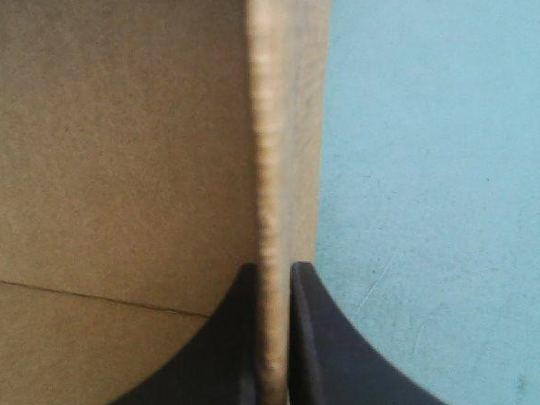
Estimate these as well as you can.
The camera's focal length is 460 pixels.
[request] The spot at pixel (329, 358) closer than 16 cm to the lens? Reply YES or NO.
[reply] YES
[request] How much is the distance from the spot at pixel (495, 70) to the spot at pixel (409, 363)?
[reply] 25 cm
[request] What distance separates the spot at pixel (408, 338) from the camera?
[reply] 33 cm
